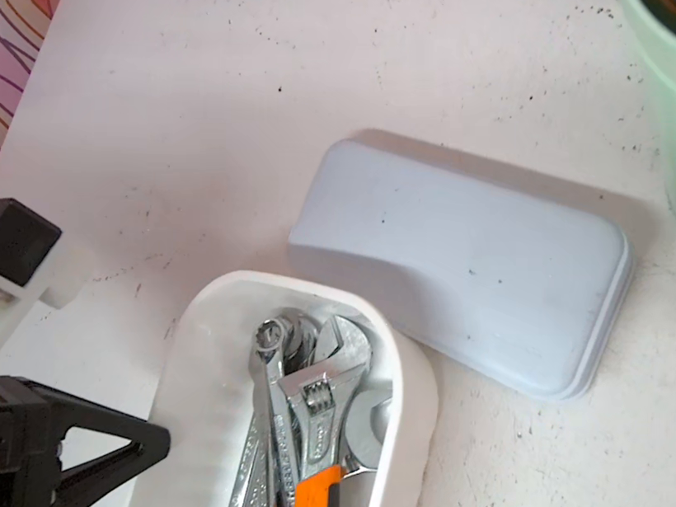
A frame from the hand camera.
Seen from the camera, the flat pale grey-blue case located at 468,269 lies at a depth of 29 centimeters.
Pixel 359,67 lies at roughly 42 centimeters from the camera.
Given pixel 105,208 and pixel 658,378, the farther one from the lens is pixel 105,208.
The scene depth at pixel 568,148 is 30 centimeters.
